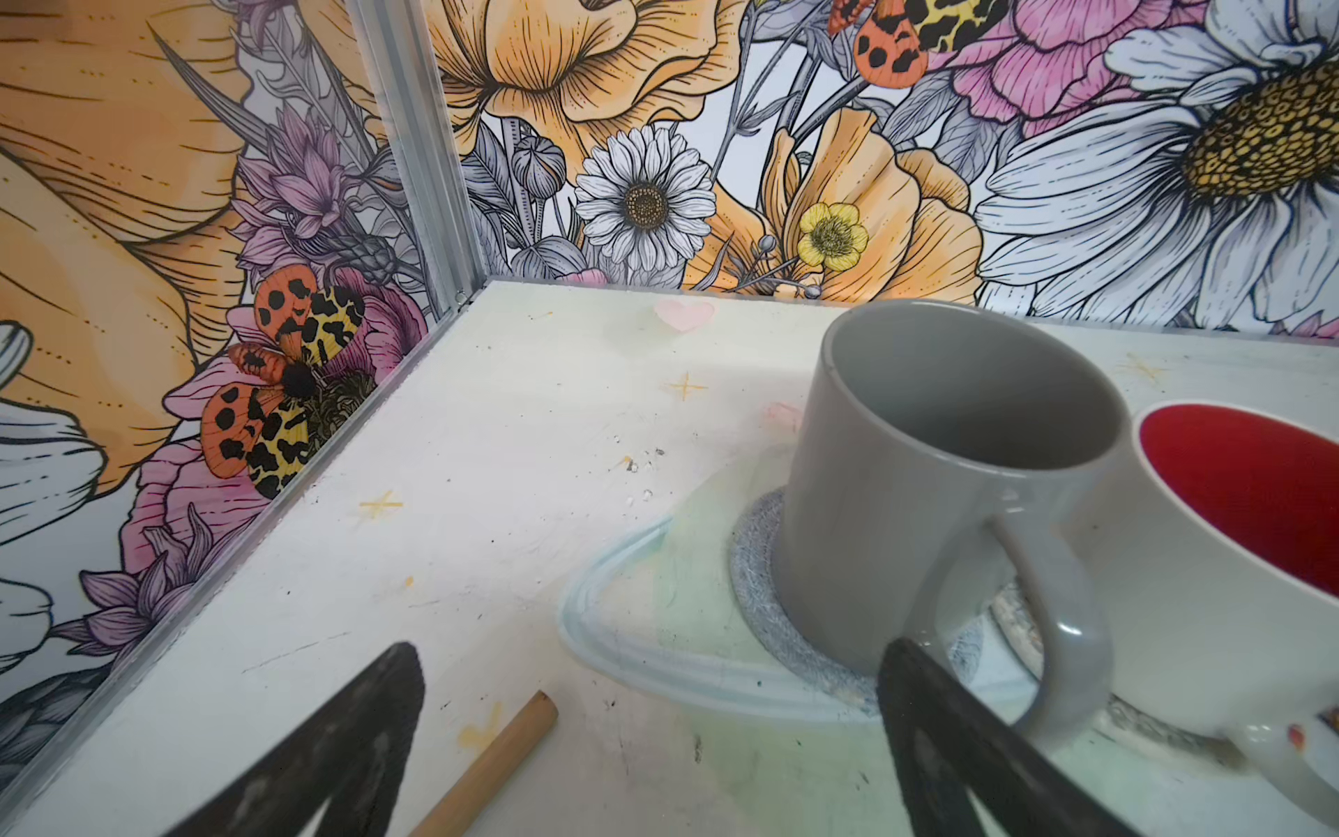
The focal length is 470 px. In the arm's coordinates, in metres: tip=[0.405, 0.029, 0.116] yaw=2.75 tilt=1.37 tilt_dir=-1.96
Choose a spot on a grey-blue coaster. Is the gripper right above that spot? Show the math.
Grey-blue coaster: pixel (797, 655)
Spot straight below the gripper: (652, 825)
Offset right in the image ≈ 0.060 m
Offset up in the image ≈ 0.050 m
Image right, in the arm's axes = (cos(yaw), sin(yaw)) = (cos(2.75), sin(2.75)) = (-0.924, 0.382)
Image up, in the arm's axes = (-sin(yaw), cos(yaw)) = (-0.382, -0.924)
Move = offset right · image right + offset up · image up = 0.060 · (-0.924, 0.382) + 0.050 · (-0.382, -0.924) = (-0.075, -0.023) m
New position = tip + move = (0.405, 0.029) + (-0.075, -0.023) = (0.330, 0.006) m
Distance to move = √((-0.075)² + (-0.023)²) = 0.078 m
Lined up (within 0.02 m)? 0.078 ≥ 0.02, so no
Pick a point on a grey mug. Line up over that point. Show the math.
Grey mug: pixel (964, 423)
Spot straight below the gripper: (652, 825)
Offset right in the image ≈ 0.119 m
Offset up in the image ≈ 0.092 m
Image right, in the arm's axes = (cos(yaw), sin(yaw)) = (cos(2.75), sin(2.75)) = (-0.924, 0.382)
Image up, in the arm's axes = (-sin(yaw), cos(yaw)) = (-0.382, -0.924)
Move = offset right · image right + offset up · image up = 0.119 · (-0.924, 0.382) + 0.092 · (-0.382, -0.924) = (-0.145, -0.040) m
New position = tip + move = (0.405, 0.029) + (-0.145, -0.040) = (0.260, -0.011) m
Distance to move = √((-0.145)² + (-0.040)²) = 0.150 m
Lined up before the move (within 0.02 m)? 0.150 ≥ 0.02, so no
